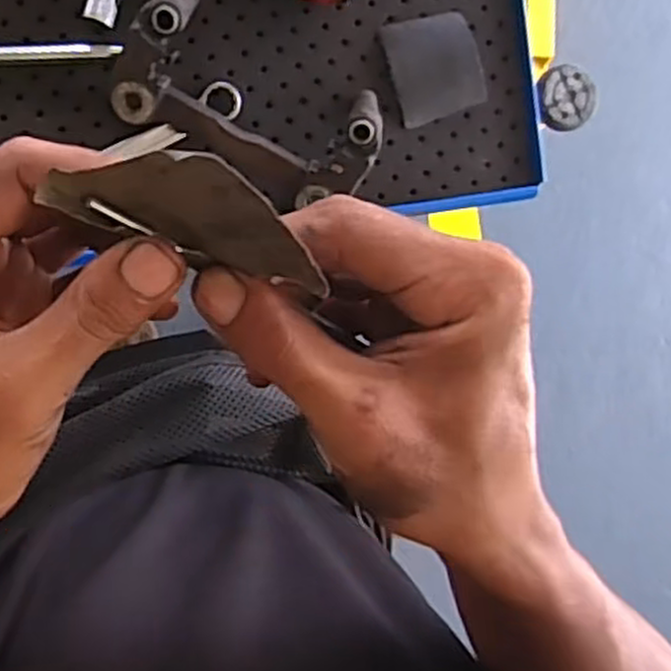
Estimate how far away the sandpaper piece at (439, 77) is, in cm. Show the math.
Edges: (421, 17), (449, 116)
Actual span ~ 6.8 cm
Span in pixels = sqrt((449 - 421)**2 + (116 - 17)**2) = 103 px
Focal length ~ 760 px
Depth = focal length * actual span / span in pixels = 760 * 6.8 / 103 = 50.2 cm
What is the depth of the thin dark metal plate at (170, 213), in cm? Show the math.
Edges: (39, 185), (328, 295)
Actual span ~ 8.7 cm
Span in pixels = sqrt((328 - 39)**2 + (295 - 185)**2) = 309 px
Depth = focal length * actual span / span in pixels = 760 * 8.7 / 309 = 21.4 cm
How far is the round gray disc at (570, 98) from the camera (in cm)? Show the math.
Edges: (566, 63), (566, 132)
Actual span ~ 12.4 cm
Span in pixels = 132 - 63 = 69 px
Depth = focal length * actual span / span in pixels = 760 * 12.4 / 69 = 136.6 cm
